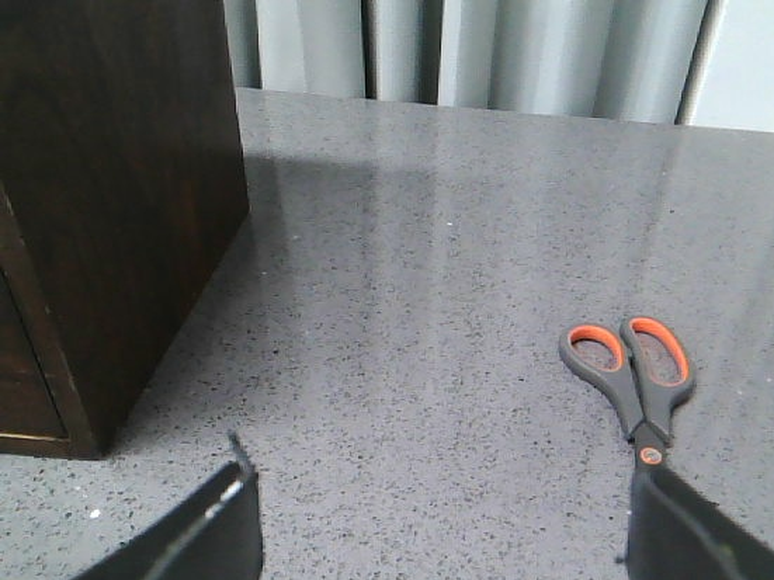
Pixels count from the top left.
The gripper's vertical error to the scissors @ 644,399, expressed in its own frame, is 10.7 cm down.
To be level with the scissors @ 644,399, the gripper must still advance 25.0 cm.
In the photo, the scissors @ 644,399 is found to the right of the gripper.
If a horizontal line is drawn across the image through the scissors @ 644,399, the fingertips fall below it.
